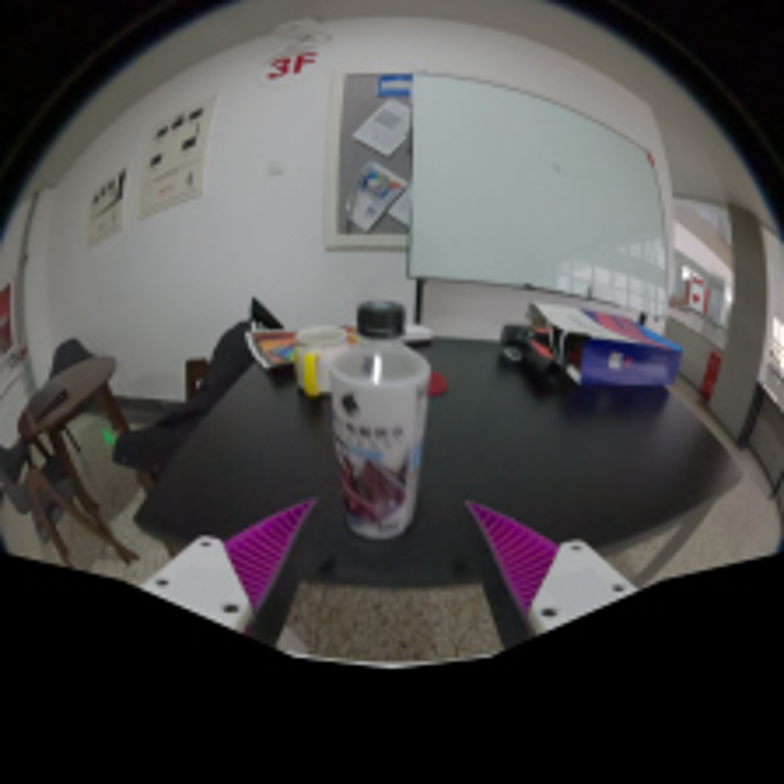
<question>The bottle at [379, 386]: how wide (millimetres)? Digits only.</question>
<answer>60</answer>
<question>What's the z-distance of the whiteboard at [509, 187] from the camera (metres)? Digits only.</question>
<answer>0.821</answer>
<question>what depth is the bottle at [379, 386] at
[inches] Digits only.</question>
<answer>7.0</answer>
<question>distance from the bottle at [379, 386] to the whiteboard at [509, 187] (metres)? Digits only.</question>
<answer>1.034</answer>
